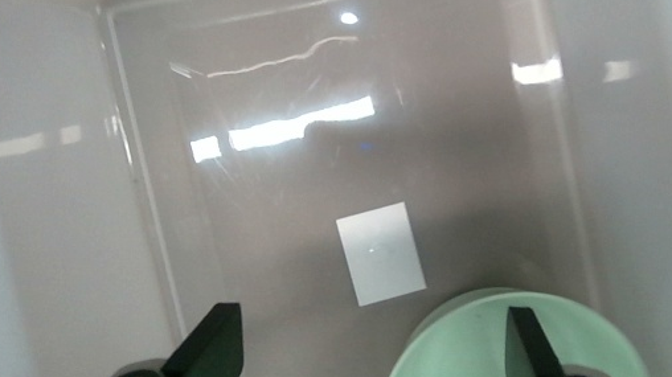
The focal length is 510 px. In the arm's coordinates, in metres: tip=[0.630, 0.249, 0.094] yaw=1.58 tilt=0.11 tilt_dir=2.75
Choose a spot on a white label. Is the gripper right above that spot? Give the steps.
White label: pixel (384, 250)
Where the gripper would land: (379, 272)
Offset right in the image: about 0.002 m
Offset up in the image: about 0.011 m
Image right, in the arm's axes = (cos(yaw), sin(yaw)) = (cos(1.58), sin(1.58)) = (-0.009, 1.000)
Image up, in the arm's axes = (-sin(yaw), cos(yaw)) = (-1.000, -0.009)
Move = offset right * image right + offset up * image up = 0.002 * (-0.009, 1.000) + 0.011 * (-1.000, -0.009) = (-0.011, 0.002) m
Target = tip + move = (0.630, 0.249) + (-0.011, 0.002) = (0.619, 0.251) m
Distance to move = sqrt((-0.011)^2 + 0.002^2) = 0.011 m
Lined up (within 0.02 m)? 0.011 < 0.02, so yes
